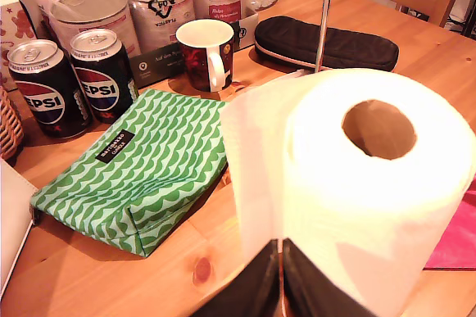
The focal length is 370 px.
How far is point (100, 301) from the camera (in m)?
0.345
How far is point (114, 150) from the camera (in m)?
0.446
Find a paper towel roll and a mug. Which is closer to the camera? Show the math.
Paper towel roll: pixel (354, 163), depth ~ 16.2 cm
Mug: pixel (205, 38), depth ~ 53.7 cm
Compare the depths: 16.2 < 53.7
Closer: paper towel roll
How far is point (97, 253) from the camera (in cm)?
37.8
